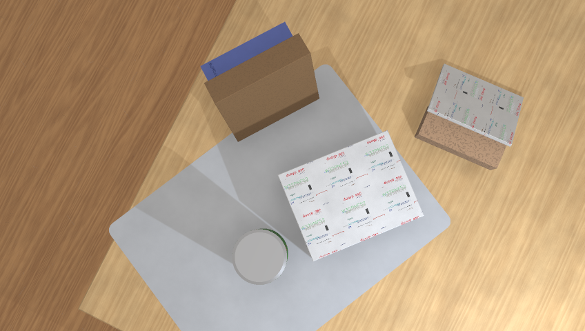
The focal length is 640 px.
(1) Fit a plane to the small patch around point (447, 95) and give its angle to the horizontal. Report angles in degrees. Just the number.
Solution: 26
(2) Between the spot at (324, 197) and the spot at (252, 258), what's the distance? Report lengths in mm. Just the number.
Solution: 130
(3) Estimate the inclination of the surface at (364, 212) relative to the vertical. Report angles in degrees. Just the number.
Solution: 90
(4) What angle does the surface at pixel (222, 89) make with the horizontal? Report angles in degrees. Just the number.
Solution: 14
